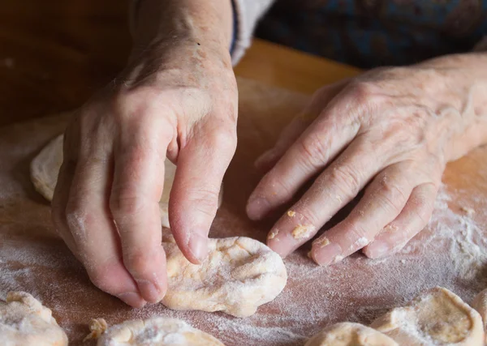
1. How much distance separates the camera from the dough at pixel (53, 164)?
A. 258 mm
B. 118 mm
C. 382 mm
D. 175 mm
C. 382 mm
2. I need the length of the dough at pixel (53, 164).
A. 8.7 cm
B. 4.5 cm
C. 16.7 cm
A. 8.7 cm
